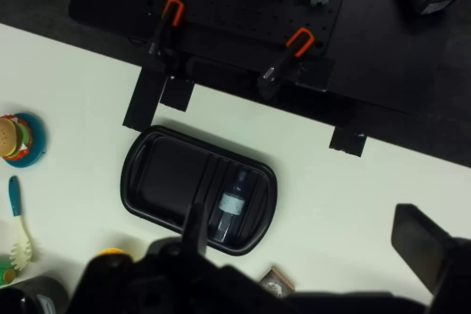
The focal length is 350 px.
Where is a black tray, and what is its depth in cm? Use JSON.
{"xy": [163, 177], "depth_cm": 59.6}
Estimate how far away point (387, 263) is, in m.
0.532
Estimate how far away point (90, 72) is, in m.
0.617
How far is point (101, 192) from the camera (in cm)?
61.1
